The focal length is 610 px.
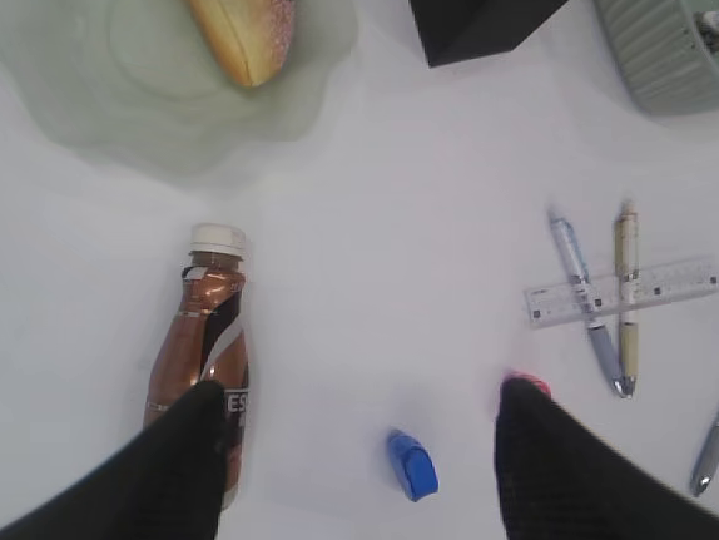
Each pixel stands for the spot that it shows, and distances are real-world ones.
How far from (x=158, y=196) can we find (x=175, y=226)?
23mm

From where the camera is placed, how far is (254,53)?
0.37 metres

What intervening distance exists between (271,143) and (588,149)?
0.24 metres

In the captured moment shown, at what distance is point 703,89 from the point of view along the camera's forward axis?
422 millimetres

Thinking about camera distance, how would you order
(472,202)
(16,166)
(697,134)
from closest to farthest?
1. (16,166)
2. (472,202)
3. (697,134)

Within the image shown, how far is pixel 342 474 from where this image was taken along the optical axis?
0.41 m

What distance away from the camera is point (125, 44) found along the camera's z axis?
0.40m

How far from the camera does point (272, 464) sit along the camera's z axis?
401 mm

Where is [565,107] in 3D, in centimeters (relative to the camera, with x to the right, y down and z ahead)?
(15.7, -12.4, 47.4)

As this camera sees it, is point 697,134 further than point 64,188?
Yes

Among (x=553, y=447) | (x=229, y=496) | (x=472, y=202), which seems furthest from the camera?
(x=472, y=202)

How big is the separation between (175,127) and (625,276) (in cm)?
33.8

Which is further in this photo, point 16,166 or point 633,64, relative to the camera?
point 633,64

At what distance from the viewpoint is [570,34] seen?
0.48 metres

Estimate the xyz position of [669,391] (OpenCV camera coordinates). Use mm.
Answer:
(232, 91, 471)

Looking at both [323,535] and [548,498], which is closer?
[548,498]

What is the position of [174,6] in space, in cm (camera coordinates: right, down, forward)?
(-12.3, -17.6, 41.1)

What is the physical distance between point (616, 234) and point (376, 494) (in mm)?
260

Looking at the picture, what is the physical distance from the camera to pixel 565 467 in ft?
0.29

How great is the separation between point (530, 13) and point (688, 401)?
308 mm

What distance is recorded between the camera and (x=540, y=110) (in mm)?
469

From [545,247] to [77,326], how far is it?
325 millimetres

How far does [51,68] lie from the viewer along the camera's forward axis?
36.9 centimetres
